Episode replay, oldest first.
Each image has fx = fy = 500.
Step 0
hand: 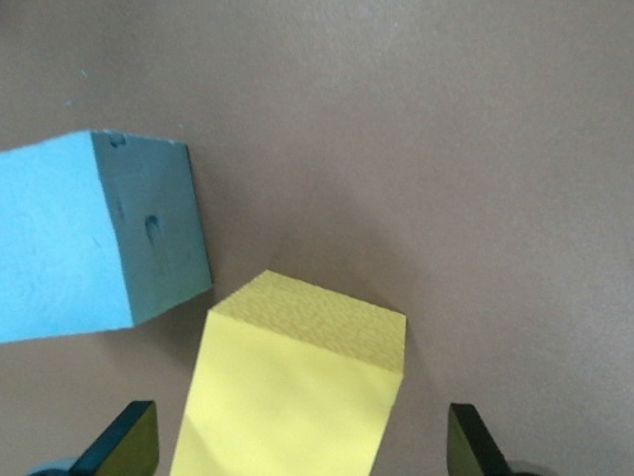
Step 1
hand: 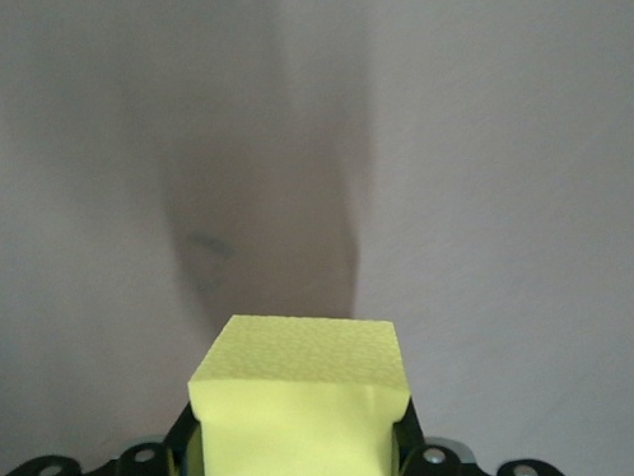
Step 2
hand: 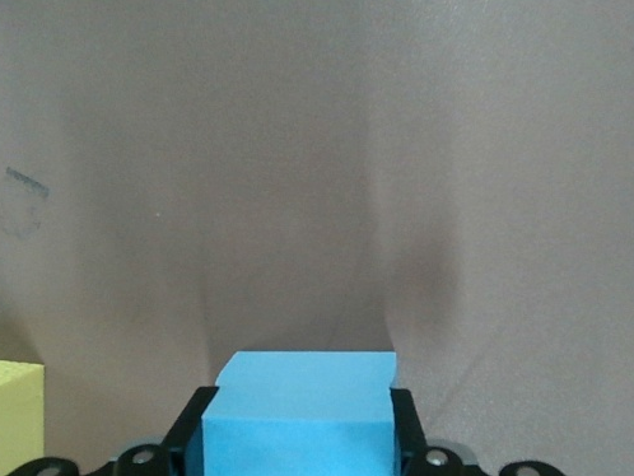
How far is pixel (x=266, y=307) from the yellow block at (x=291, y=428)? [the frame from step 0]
Around 3.8 centimeters.
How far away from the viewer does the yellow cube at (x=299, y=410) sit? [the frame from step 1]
Around 13.1 centimeters.
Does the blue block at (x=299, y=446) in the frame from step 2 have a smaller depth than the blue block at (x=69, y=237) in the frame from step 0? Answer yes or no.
Yes.
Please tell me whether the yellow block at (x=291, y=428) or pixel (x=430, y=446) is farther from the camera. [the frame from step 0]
Pixel (x=430, y=446).
